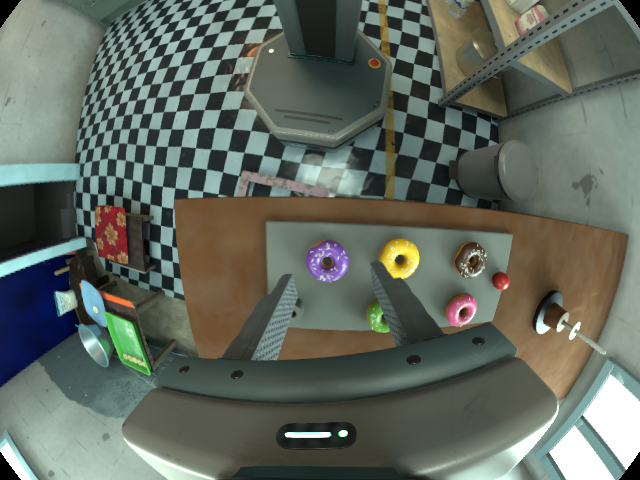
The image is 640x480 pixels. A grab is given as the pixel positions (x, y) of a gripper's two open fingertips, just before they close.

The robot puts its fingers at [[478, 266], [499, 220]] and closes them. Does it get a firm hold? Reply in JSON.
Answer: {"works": false, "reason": "finger_hits_object"}

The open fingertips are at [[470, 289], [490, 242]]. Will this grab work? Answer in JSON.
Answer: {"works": false, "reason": "slips"}

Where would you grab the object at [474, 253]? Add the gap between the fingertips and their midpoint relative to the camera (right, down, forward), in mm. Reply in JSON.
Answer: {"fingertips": [[454, 281], [477, 234]], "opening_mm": 68, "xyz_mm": [187, 23, 253]}

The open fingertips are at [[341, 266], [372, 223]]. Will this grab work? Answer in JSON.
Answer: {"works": false, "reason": "finger_hits_object"}

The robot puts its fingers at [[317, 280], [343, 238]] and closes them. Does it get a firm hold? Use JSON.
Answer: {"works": true}

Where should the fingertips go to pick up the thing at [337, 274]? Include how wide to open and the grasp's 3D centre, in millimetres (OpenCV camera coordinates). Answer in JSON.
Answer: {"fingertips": [[297, 256], [357, 259]], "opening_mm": 68, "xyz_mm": [8, 21, 261]}

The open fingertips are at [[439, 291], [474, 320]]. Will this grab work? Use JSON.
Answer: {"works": true}

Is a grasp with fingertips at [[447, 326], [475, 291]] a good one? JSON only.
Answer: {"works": true}

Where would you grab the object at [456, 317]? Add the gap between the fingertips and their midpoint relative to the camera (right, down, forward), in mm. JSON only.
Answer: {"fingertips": [[441, 324], [474, 288]], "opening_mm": 68, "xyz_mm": [188, 91, 267]}

